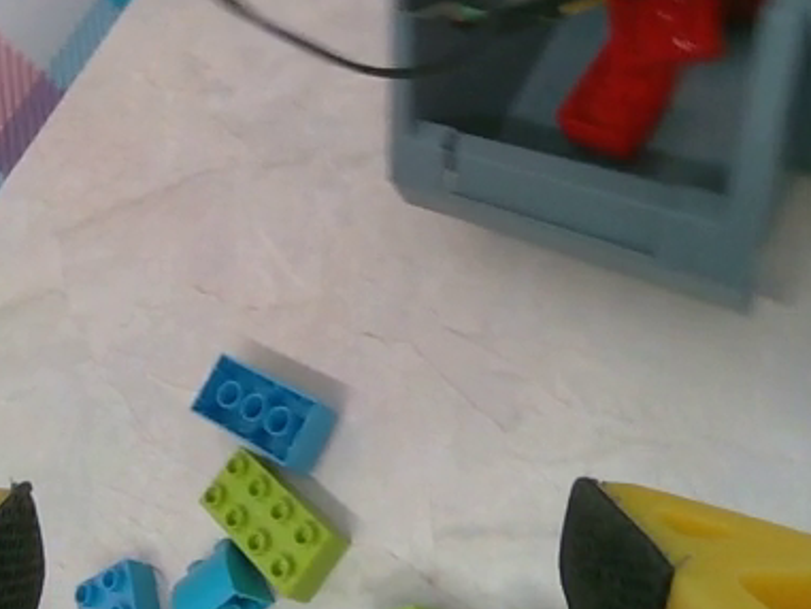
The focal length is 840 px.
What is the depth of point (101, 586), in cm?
37.9
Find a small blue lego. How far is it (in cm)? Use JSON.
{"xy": [222, 593], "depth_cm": 33.6}
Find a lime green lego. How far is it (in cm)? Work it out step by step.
Location: (292, 546)
Edges: (216, 477), (326, 578)
Span in pixels = √((326 - 216)² + (578 - 477)²) = 149 px
Actual span ≈ 6.5 cm
Depth = focal length × actual span / span in pixels = 840 × 6.5 / 149 = 36.6 cm
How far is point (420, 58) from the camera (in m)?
0.350
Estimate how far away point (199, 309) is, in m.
0.459
